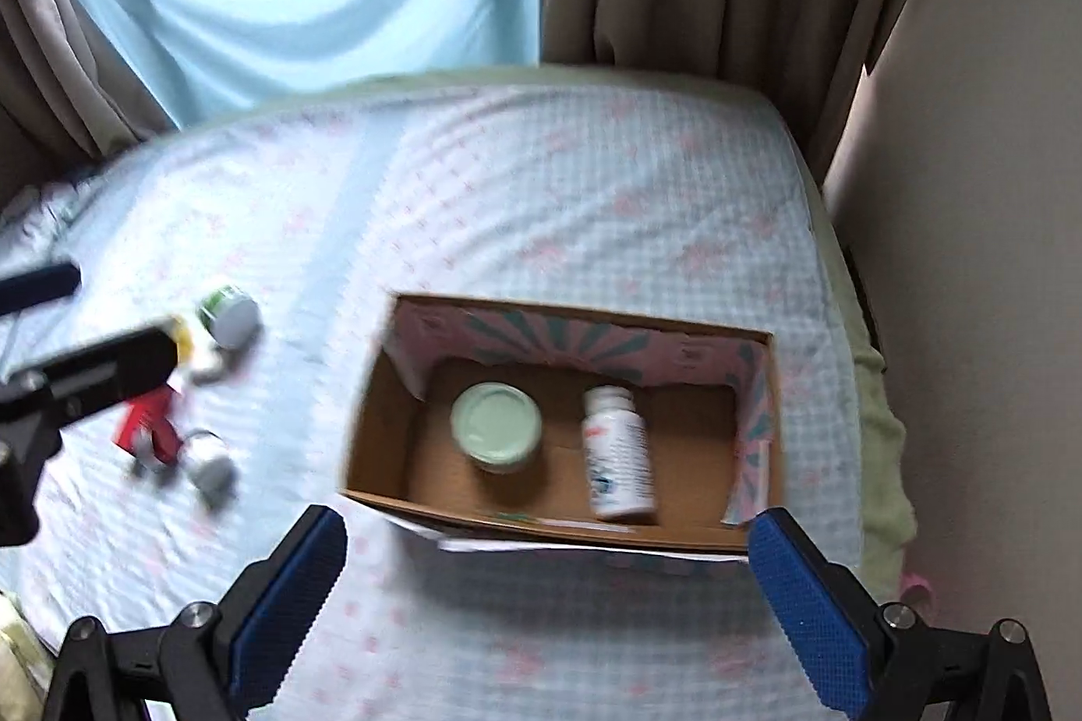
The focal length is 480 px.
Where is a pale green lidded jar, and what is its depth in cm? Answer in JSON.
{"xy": [496, 425], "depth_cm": 38.9}
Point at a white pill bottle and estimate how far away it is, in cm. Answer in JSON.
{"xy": [619, 453], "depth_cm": 36.9}
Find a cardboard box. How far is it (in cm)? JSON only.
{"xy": [380, 422], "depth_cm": 37.2}
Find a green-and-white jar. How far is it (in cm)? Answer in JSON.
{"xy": [229, 316], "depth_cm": 45.8}
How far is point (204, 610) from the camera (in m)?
0.064
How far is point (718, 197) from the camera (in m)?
0.532
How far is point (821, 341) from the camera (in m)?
0.437
